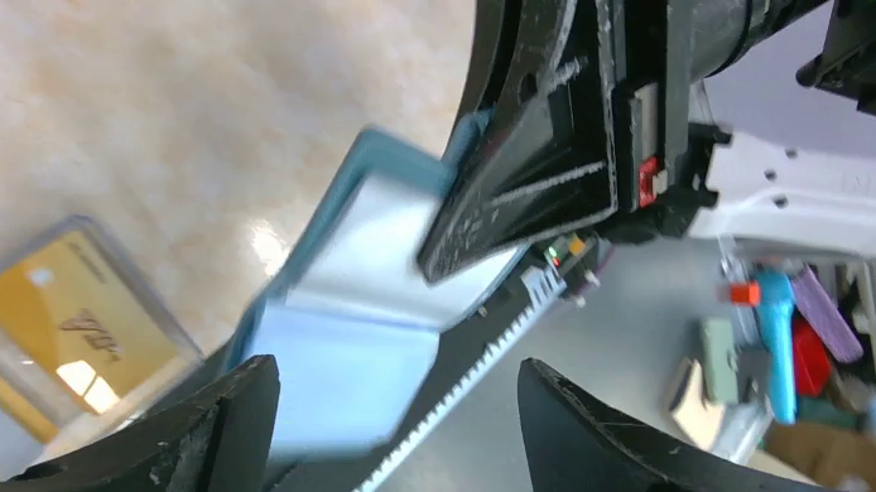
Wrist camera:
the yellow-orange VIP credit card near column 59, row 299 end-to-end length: 0.09 m
